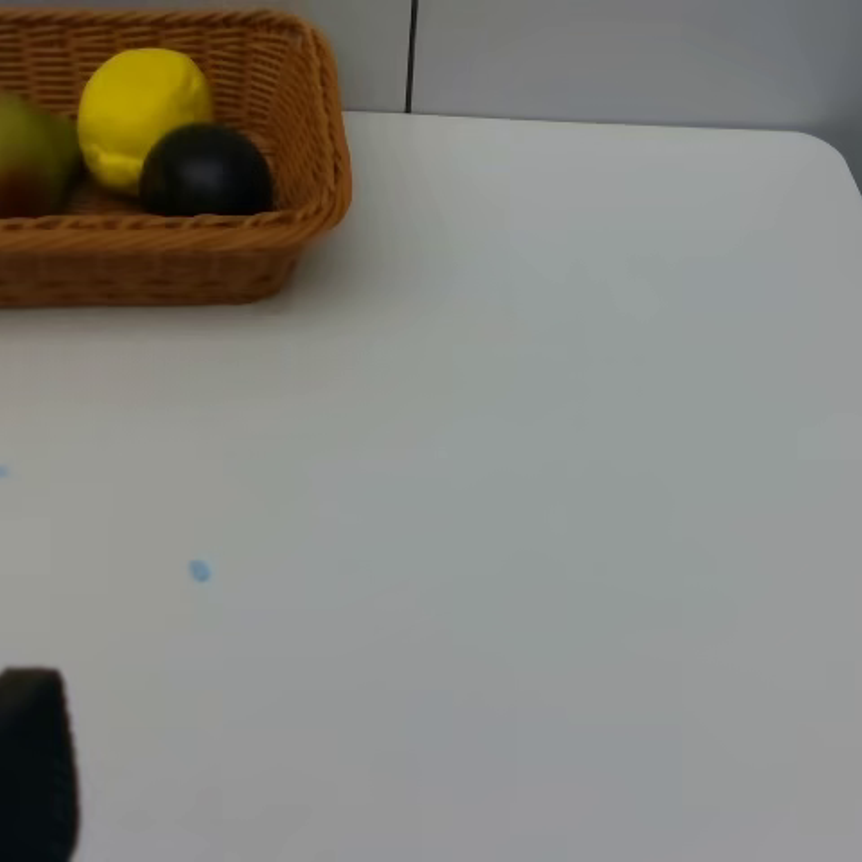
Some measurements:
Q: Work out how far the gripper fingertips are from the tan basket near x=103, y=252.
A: 408mm.
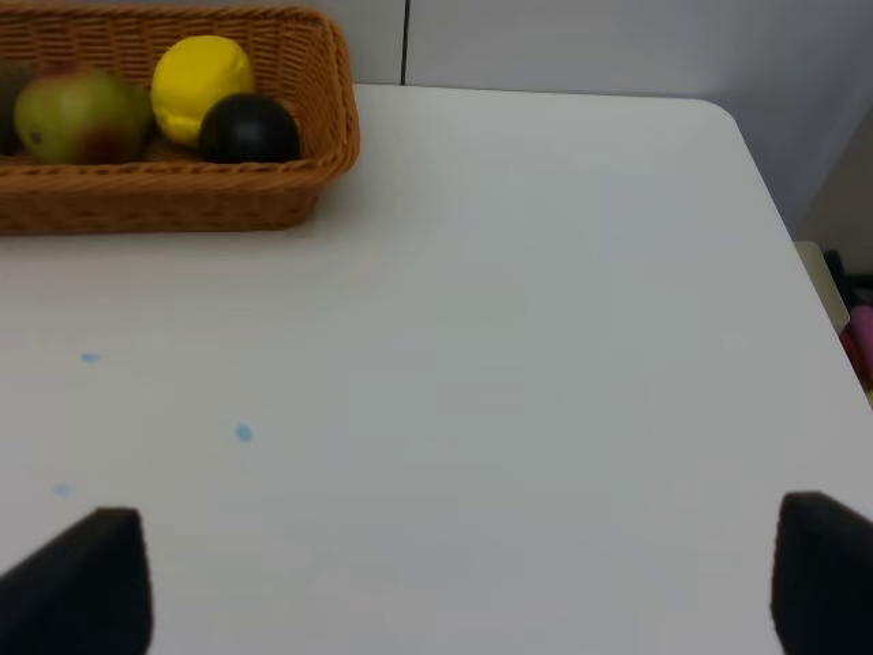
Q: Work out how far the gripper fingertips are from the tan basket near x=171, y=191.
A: 408mm.
